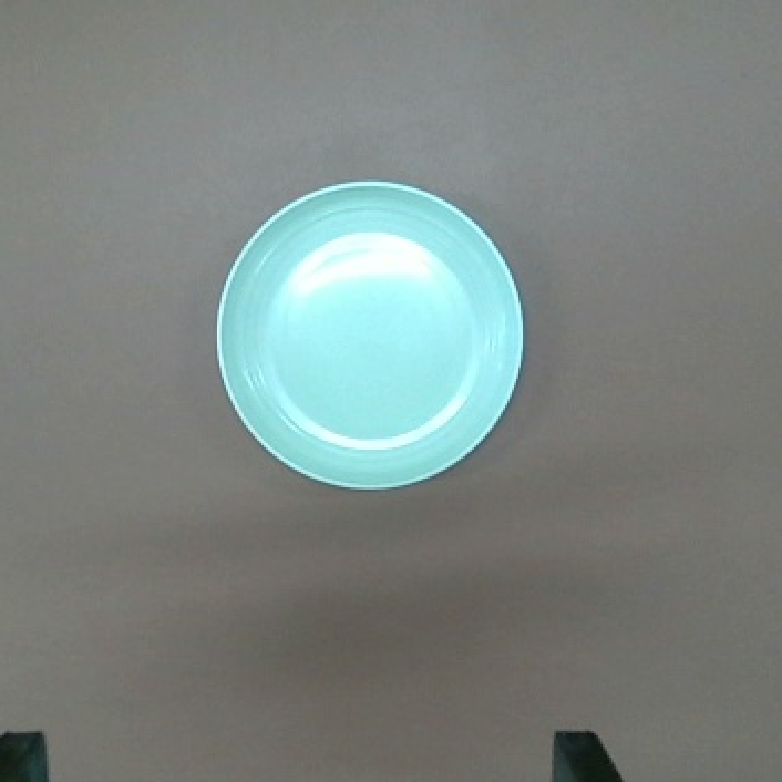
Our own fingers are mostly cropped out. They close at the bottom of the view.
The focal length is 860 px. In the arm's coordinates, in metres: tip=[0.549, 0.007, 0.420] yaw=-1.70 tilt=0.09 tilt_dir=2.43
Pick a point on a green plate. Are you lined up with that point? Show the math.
Green plate: pixel (373, 311)
Spot straight below the gripper: (372, 416)
Gap right in the image ≈ 0.001 m
Gap up in the image ≈ 0.070 m
Image right, in the arm's axes = (cos(yaw), sin(yaw)) = (cos(-1.70), sin(-1.70)) = (-0.129, -0.992)
Image up, in the arm's axes = (-sin(yaw), cos(yaw)) = (0.992, -0.129)
Move = gap right × image right + gap up × image up = 0.001 × (-0.129, -0.992) + 0.070 × (0.992, -0.129) = (0.069, -0.010) m
Target = tip + move = (0.549, 0.007) + (0.069, -0.010) = (0.618, -0.003) m
Distance to move = √(0.069² + (-0.010)²) = 0.070 m
Lined up (within 0.02 m)? 0.070 ≥ 0.02, so no
